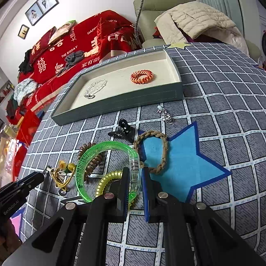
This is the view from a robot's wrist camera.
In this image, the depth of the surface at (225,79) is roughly 7.8 inches.
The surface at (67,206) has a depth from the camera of 2.3 inches.
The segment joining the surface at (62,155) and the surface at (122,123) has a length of 5.4 inches.
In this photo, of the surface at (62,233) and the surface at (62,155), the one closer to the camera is the surface at (62,233).
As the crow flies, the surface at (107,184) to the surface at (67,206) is 3.7 inches.
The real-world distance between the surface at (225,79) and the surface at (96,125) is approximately 11.2 inches.
